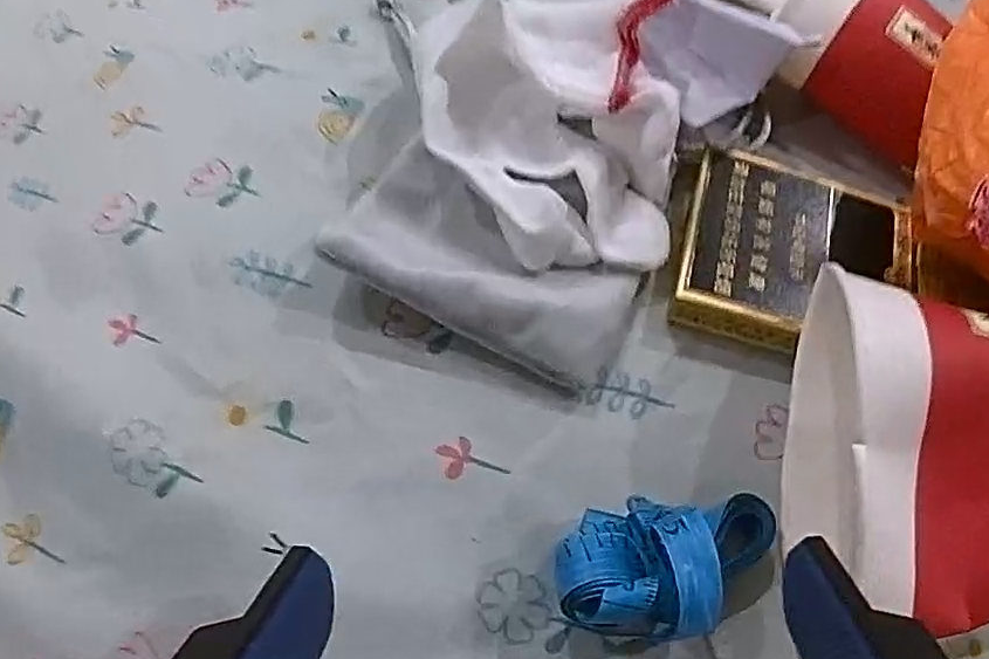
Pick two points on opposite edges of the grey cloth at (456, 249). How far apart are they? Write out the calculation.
Actual size ≈ 7.9 cm
Edge pixels: (361, 193), (620, 348)
Size in the image = √((620 − 361)² + (348 − 193)²) = 302 px
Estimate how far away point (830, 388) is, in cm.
14.7
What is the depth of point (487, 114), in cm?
17.9
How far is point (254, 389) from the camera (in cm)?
16.5
